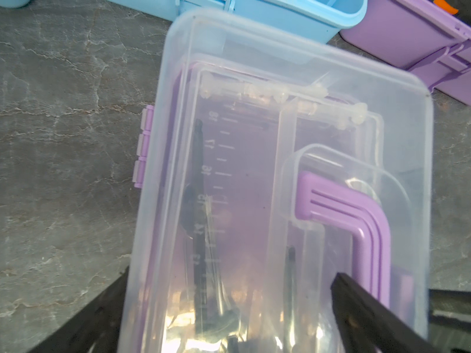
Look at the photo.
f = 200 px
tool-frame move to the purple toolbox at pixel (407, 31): right: 19 centimeters, up: 12 centimeters, forward: 19 centimeters
